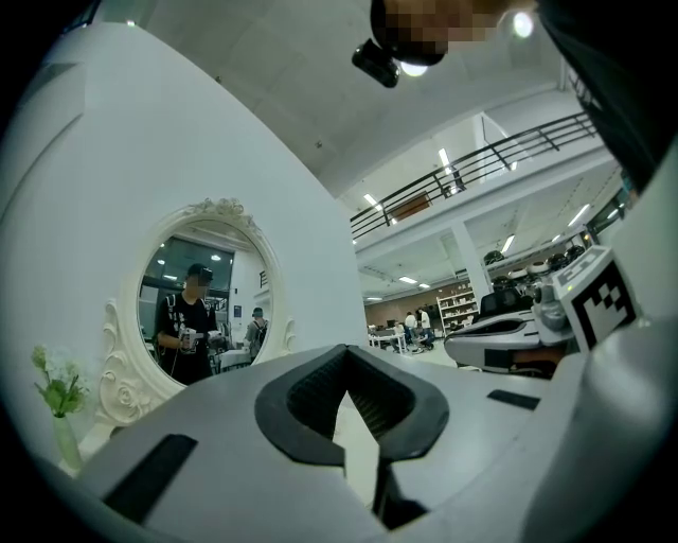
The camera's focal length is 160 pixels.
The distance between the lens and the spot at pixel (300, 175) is 1.0 metres.
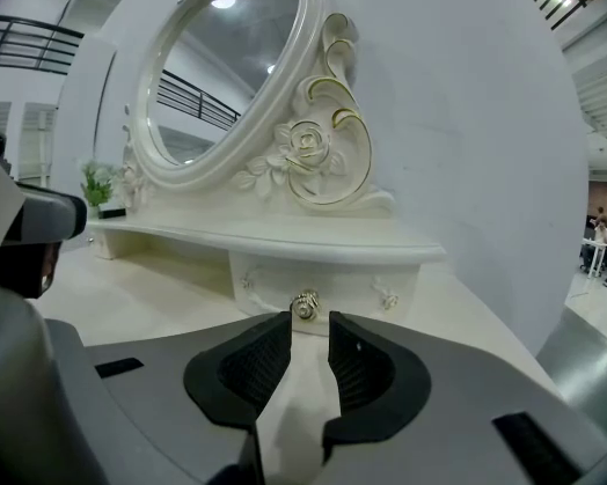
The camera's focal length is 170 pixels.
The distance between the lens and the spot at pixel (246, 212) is 0.3 metres.
